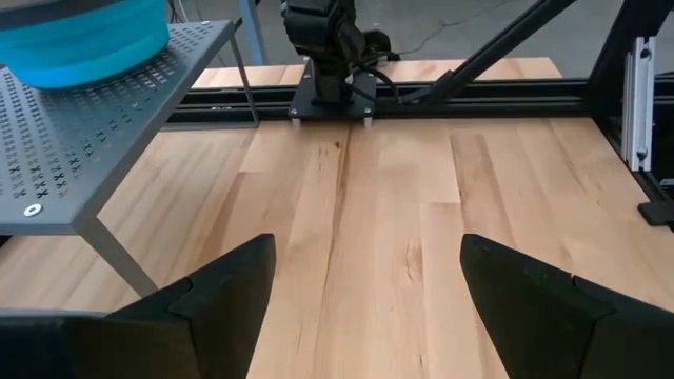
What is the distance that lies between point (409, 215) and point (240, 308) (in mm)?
312

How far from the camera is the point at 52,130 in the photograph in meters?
0.271

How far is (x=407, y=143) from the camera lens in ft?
1.508

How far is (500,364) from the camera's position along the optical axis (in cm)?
26.2

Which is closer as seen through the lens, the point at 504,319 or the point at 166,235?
the point at 504,319

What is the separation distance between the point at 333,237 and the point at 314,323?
9.4 centimetres

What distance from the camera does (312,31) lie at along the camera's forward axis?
41.1 cm

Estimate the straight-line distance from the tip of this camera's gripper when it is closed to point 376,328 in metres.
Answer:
0.207

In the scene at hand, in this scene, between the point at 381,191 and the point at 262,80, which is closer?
the point at 381,191

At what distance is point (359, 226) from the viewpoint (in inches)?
14.50

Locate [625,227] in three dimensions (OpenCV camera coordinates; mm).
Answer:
(286, 36, 337)

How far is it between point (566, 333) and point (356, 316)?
25.1 centimetres

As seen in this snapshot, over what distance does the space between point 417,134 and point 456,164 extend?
0.077 metres

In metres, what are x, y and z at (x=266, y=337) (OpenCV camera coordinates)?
(-0.063, 0.125, 0.293)

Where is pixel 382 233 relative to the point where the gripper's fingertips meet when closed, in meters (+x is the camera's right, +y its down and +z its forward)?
(0.035, 0.024, 0.250)

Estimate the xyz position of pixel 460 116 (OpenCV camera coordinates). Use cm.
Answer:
(17.3, -10.9, 48.7)

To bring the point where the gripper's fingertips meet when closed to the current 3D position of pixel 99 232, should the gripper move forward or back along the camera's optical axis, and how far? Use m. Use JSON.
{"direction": "forward", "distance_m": 0.108}

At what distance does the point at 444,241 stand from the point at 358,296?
10.5 cm

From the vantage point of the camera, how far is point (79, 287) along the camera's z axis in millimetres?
345

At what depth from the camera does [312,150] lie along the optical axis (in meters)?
0.468

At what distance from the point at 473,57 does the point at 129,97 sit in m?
0.395

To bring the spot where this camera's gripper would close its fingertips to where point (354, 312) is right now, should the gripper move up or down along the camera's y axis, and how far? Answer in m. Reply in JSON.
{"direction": "down", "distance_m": 0.087}

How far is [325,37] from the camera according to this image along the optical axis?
411 mm

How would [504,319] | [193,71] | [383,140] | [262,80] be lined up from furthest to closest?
[262,80] → [383,140] → [193,71] → [504,319]

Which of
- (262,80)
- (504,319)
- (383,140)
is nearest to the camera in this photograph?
(504,319)

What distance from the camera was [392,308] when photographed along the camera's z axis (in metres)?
0.301
